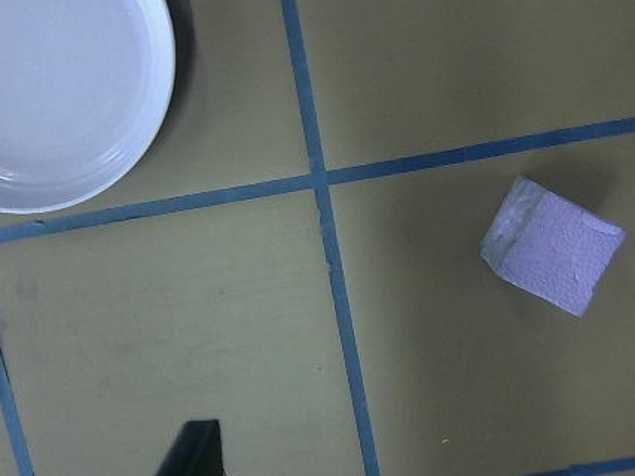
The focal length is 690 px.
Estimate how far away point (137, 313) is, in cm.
46.8
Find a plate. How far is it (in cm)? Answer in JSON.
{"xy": [33, 45], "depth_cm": 44.2}
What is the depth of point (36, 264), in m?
0.463
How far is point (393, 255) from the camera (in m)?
0.464
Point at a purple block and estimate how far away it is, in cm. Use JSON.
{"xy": [545, 246], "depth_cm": 40.0}
